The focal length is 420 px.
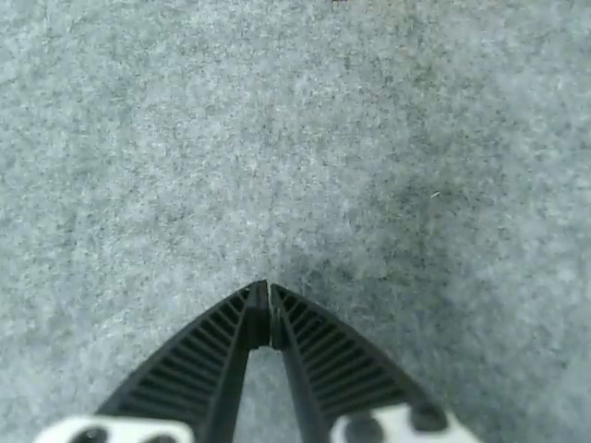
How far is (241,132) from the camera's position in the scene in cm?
17.5

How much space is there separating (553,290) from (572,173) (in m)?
0.048

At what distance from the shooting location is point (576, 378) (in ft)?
0.474

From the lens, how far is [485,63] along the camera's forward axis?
18.0cm

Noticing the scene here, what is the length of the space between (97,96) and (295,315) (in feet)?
0.448

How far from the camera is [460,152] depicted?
0.554 feet

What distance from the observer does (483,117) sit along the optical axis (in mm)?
173

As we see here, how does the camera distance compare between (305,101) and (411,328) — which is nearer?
(411,328)

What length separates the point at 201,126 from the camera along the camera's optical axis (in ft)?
0.581

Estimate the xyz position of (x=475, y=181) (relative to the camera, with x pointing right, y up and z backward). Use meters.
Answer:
(0.072, 0.016, -0.165)

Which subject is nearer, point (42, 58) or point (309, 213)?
point (309, 213)

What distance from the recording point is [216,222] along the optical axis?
0.165 m

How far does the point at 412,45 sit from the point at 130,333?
0.166 metres

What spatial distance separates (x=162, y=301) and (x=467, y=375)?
11.3 centimetres

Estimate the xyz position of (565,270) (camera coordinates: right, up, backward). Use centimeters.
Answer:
(10.0, -1.8, -15.4)

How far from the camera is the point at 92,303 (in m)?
0.158

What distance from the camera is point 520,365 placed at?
0.480 ft

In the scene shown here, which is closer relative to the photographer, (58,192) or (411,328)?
(411,328)

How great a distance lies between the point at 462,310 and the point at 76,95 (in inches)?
7.17

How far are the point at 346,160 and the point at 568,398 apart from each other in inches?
4.56

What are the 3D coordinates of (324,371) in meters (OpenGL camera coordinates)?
(0.007, -0.032, -0.090)
